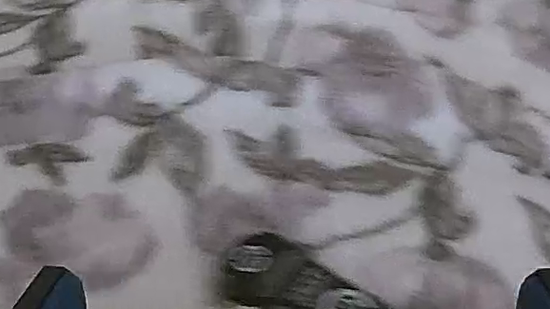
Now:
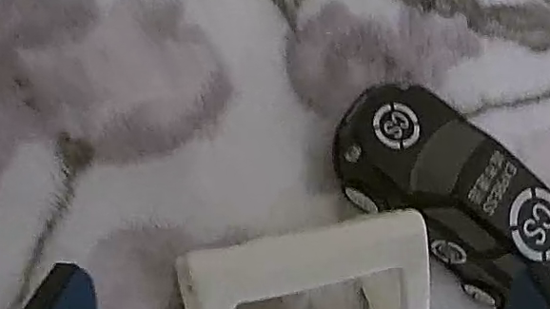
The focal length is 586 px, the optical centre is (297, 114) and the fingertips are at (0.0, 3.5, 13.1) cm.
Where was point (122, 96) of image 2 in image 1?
[91, 251]
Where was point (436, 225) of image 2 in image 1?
out of view
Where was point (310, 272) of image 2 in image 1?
out of view
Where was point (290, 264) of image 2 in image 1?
out of view
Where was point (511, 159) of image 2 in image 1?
[320, 270]
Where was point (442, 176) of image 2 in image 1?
[272, 285]
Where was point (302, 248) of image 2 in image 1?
out of view
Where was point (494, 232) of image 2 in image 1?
out of view
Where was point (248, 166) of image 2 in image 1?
[170, 290]
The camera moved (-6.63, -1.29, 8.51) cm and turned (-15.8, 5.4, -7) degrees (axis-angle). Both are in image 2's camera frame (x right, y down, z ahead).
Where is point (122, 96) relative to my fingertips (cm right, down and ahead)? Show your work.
In image 1: (91, 251)
Lens distortion: too large to triangulate
Depth: about 14.0 cm
Right of the camera = (x - centre x) * depth / focal length = (122 - 297) * 14.0 / 586 = -4.2 cm
Down from the camera = (y - centre y) * depth / focal length = (96 - 114) * 14.0 / 586 = -0.4 cm
Offset = (right, down, depth) - fingertips = (-4.2, -0.4, 14.0) - (0.0, 3.5, 13.1) = (-4.2, -3.9, 0.9) cm
If I closed now, would that point be between the fingertips? no
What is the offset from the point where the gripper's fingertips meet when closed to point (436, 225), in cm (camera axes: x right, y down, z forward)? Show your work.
In image 1: out of view, so can't triangulate
Depth: about 13.7 cm
Right of the camera: about 3.4 cm
Down from the camera: about 2.7 cm
Offset = (right, down, depth) - fingertips = (3.4, 2.7, 13.7) - (0.0, 3.5, 13.1) = (3.4, -0.8, 0.6) cm
If I closed now, would that point be between the fingertips? maybe
